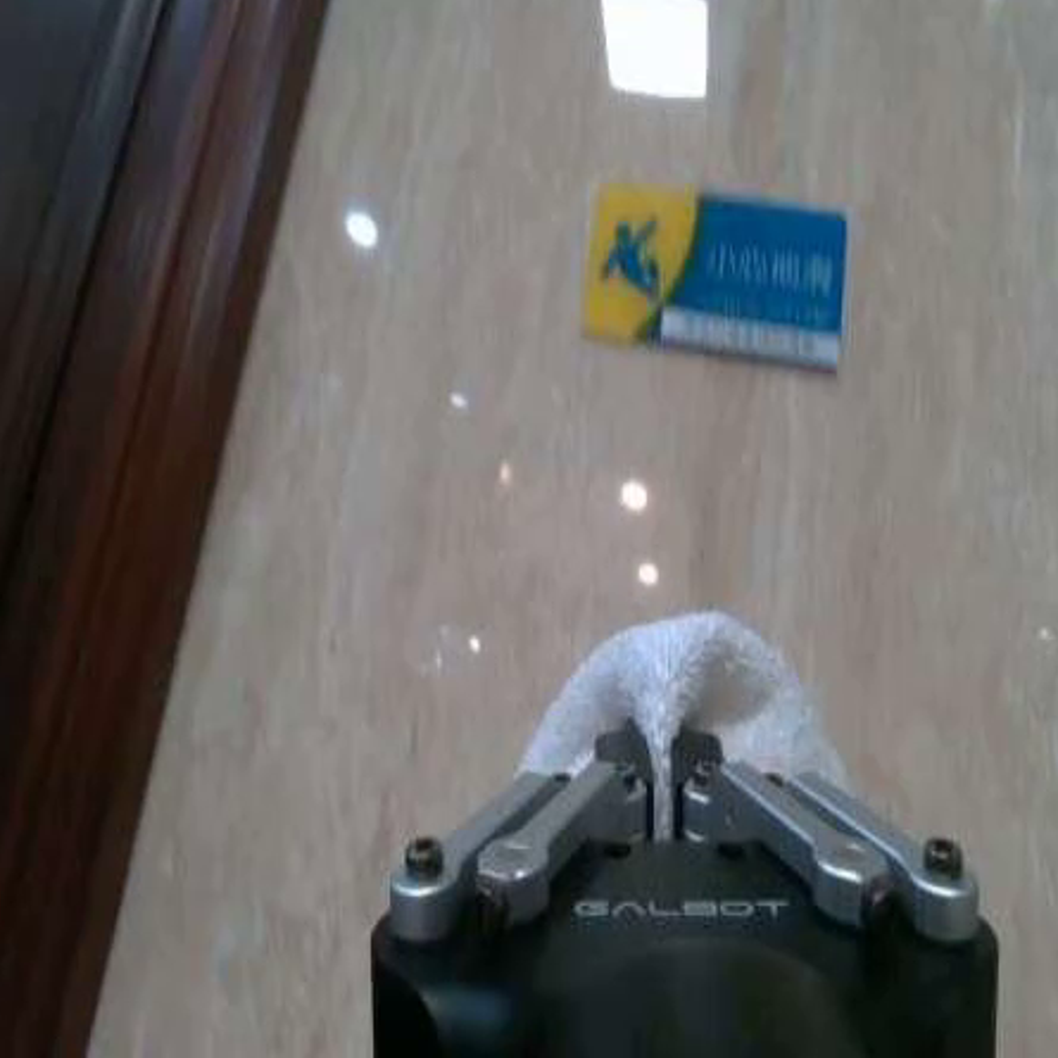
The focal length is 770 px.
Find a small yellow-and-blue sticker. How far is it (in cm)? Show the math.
Pixel: (695, 272)
Edges: (590, 257), (842, 291)
Apparent span = sqrt((842 - 590)^2 + (291 - 257)^2) = 254 px
Physical span ≈ 11.3 cm
Depth = focal length * physical span / apparent span = 770 * 11.3 / 254 = 34.3 cm
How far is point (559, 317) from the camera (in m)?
0.350
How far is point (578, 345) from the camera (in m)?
0.346
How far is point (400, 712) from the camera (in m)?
0.319
